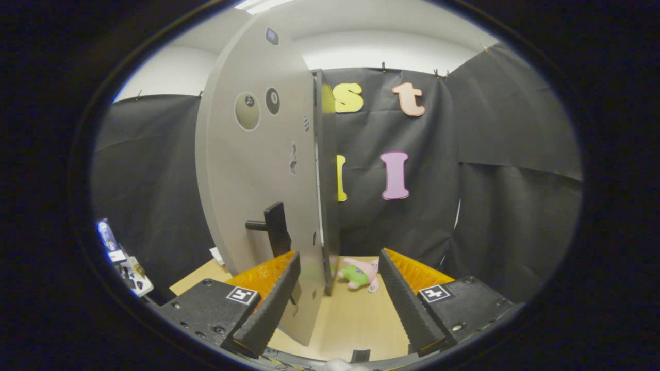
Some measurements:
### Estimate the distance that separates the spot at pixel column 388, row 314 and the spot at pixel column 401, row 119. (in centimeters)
Looks like 107.0 cm.

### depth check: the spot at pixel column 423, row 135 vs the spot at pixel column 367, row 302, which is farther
The farther one is the spot at pixel column 423, row 135.

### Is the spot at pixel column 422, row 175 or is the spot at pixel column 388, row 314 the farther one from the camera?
The spot at pixel column 422, row 175 is more distant.

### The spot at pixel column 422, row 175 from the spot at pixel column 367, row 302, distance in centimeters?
Just about 78.5 cm.

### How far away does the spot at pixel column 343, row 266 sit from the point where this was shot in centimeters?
79.8 cm or so.

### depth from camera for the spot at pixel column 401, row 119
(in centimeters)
80.6 cm.

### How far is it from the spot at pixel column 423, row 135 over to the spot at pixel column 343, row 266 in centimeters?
That's roughly 91.2 cm.

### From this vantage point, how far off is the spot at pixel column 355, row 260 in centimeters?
Close to 72.9 cm.

